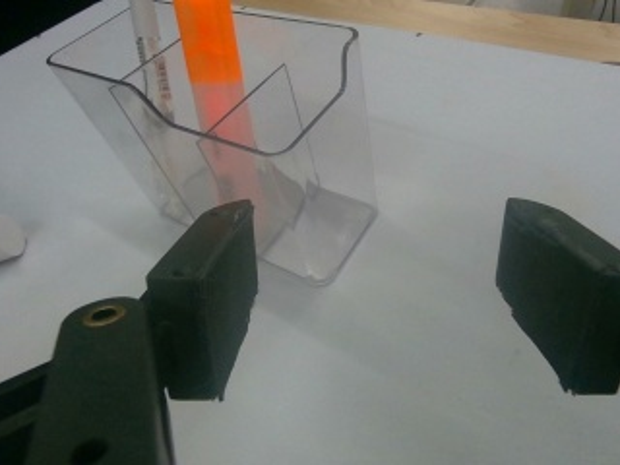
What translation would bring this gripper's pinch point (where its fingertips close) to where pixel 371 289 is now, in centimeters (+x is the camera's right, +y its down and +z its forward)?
(1.1, 2.1, 9.3)

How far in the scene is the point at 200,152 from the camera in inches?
6.71

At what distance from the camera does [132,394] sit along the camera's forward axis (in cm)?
5.5

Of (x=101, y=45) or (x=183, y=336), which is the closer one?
(x=183, y=336)

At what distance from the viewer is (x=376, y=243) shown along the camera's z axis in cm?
22.0

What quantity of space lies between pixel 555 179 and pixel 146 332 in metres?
0.231

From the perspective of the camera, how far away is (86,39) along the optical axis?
202mm

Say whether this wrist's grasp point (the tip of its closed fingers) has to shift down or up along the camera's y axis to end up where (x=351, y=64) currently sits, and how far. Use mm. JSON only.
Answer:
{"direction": "up", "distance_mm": 70}

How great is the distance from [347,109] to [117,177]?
0.653 feet

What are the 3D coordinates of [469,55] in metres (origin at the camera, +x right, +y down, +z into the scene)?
(0.124, -0.137, 0.315)

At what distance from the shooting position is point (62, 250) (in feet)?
0.866

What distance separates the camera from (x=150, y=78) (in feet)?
0.716

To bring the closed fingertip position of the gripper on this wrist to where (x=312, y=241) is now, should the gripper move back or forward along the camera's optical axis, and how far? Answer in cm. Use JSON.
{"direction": "forward", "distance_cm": 7.4}

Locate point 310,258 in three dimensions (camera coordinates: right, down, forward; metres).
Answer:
(0.001, 0.012, 0.196)

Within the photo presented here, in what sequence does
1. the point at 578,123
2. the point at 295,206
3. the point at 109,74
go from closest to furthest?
the point at 295,206 < the point at 109,74 < the point at 578,123

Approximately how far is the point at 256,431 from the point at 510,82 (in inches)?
10.73

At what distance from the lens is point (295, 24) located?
173 millimetres

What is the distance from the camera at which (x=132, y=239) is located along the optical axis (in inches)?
10.18

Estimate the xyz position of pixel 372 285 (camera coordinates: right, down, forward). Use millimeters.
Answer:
(31, 26, 205)

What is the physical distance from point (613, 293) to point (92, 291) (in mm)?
242

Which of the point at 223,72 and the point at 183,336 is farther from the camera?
the point at 223,72

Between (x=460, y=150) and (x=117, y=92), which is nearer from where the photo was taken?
(x=117, y=92)

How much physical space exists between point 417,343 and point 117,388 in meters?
0.148

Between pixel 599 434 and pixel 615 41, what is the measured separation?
329 mm

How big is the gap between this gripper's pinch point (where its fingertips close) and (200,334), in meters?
0.055

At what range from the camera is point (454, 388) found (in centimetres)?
16.6

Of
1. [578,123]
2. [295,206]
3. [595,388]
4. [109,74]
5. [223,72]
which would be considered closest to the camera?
[595,388]
